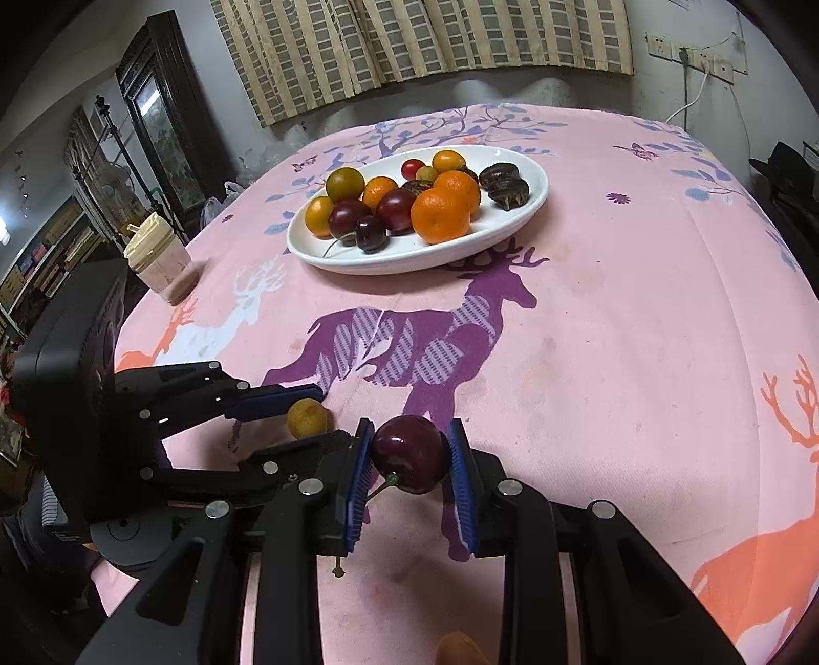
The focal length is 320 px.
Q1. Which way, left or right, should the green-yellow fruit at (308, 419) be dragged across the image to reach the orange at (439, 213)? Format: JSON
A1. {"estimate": "right"}

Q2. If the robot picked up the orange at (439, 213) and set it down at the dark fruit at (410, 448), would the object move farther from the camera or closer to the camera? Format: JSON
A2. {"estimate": "closer"}

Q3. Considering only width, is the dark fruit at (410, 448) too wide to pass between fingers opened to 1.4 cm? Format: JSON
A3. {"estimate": true}

